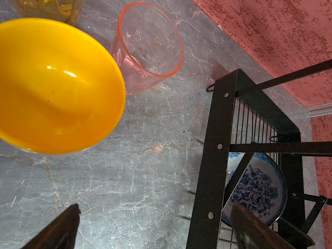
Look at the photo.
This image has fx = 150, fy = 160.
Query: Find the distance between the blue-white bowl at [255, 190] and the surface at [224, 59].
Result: Approximately 0.305 metres.
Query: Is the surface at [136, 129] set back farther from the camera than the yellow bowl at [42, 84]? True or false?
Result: True
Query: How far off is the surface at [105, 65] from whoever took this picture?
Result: Estimated at 0.156 metres.
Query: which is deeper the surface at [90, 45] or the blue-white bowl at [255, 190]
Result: Probably the blue-white bowl at [255, 190].
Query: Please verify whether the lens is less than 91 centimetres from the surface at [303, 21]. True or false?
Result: True
